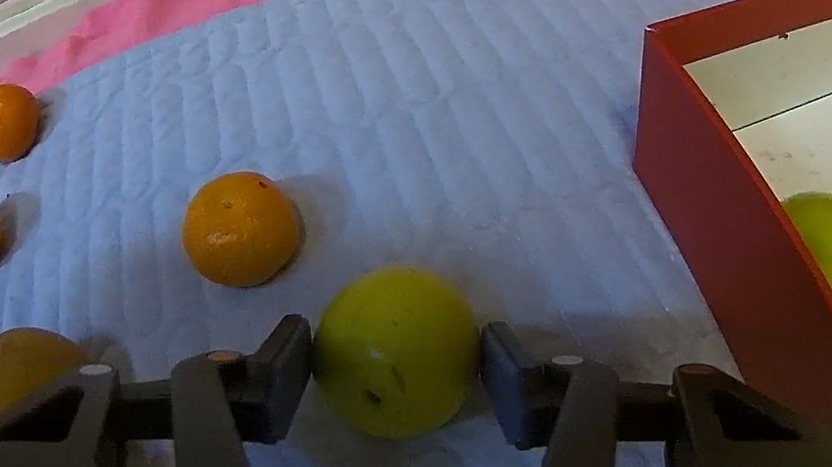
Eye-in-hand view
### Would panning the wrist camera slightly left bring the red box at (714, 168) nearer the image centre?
no

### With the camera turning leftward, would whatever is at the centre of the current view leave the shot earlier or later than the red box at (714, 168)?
later

